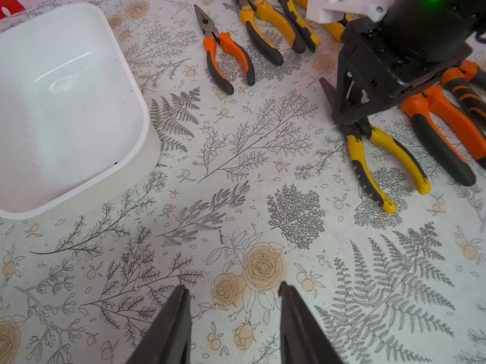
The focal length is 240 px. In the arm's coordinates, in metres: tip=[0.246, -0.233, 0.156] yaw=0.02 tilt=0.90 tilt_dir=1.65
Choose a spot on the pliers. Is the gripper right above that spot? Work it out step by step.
Pliers: at (210, 30)
Where the gripper would land: (252, 283)
Gap right in the image ≈ -0.051 m
Gap up in the image ≈ 0.290 m
Image right, in the arm's axes = (cos(yaw), sin(yaw)) = (cos(0.02), sin(0.02)) = (1.000, 0.020)
Image up, in the arm's axes = (-sin(yaw), cos(yaw)) = (-0.020, 1.000)
Move = gap right · image right + gap up · image up = -0.051 · (1.000, 0.020) + 0.290 · (-0.020, 1.000) = (-0.057, 0.289) m
Target = tip + move = (0.246, -0.233) + (-0.057, 0.289) = (0.189, 0.056) m
Length of the move = √((-0.057)² + 0.289²) = 0.295 m
Lined up (within 0.02 m)? 0.295 ≥ 0.02, so no
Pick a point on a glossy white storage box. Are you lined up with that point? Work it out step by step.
Glossy white storage box: at (66, 137)
Where the gripper would land: (252, 283)
Gap right in the image ≈ -0.223 m
Gap up in the image ≈ 0.150 m
Image right, in the arm's axes = (cos(yaw), sin(yaw)) = (cos(0.02), sin(0.02)) = (1.000, 0.020)
Image up, in the arm's axes = (-sin(yaw), cos(yaw)) = (-0.020, 1.000)
Move = gap right · image right + gap up · image up = -0.223 · (1.000, 0.020) + 0.150 · (-0.020, 1.000) = (-0.226, 0.146) m
Target = tip + move = (0.246, -0.233) + (-0.226, 0.146) = (0.020, -0.087) m
Length of the move = √((-0.226)² + 0.146²) = 0.269 m
Lined up (within 0.02 m)? 0.269 ≥ 0.02, so no
